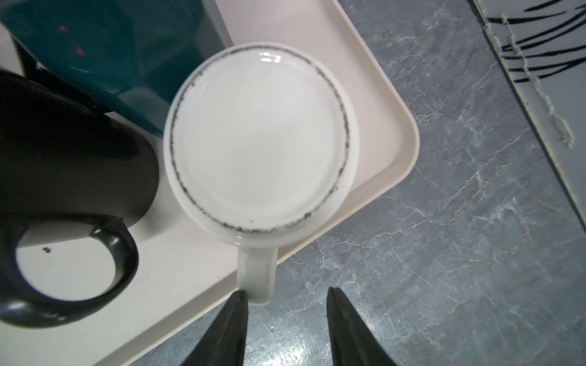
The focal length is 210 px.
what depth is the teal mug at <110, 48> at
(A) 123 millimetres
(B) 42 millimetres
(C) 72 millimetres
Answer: (C) 72 millimetres
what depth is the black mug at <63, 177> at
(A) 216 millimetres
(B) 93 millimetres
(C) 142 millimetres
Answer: (B) 93 millimetres
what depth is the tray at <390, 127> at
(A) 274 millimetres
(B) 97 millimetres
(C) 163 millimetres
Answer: (C) 163 millimetres
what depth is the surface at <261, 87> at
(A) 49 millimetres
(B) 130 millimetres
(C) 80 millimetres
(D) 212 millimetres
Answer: (C) 80 millimetres
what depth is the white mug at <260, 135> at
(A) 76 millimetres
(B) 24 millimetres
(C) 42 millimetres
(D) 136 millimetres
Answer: (A) 76 millimetres
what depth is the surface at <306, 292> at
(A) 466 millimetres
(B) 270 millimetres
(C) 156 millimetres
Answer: (C) 156 millimetres
